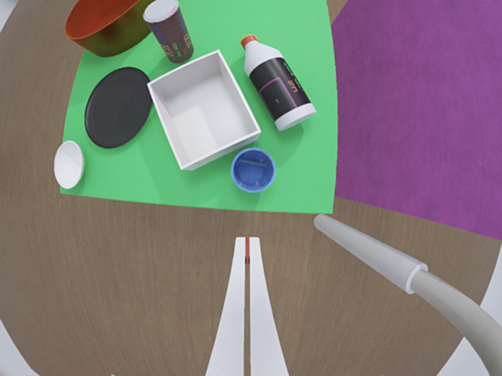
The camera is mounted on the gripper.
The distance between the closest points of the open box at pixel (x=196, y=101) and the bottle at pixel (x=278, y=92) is 1 inch.
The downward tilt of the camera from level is 85 deg.
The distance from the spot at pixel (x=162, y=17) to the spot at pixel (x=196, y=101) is 6 inches.
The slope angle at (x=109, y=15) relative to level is 1 deg.
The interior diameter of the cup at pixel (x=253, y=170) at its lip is 2 inches.
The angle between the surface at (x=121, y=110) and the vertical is 90 deg.
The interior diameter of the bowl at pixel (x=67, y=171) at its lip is 4 inches.
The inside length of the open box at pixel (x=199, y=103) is 5 inches.
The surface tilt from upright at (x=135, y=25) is 4 deg.
